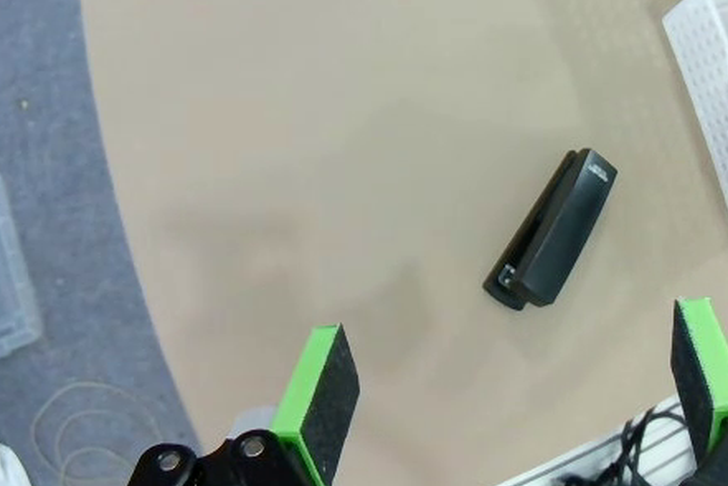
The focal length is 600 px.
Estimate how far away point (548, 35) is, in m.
0.446
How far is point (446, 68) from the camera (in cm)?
42.2
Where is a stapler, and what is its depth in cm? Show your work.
Pixel: (553, 230)
Endpoints: (509, 307), (604, 159)
Span in pixels = sqrt((604 - 509)^2 + (307 - 159)^2) = 176 px
Physical span ≈ 12.0 cm
Distance = focal length * physical span / span in pixels = 600 * 12.0 / 176 = 40.9 cm
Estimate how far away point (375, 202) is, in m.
0.396
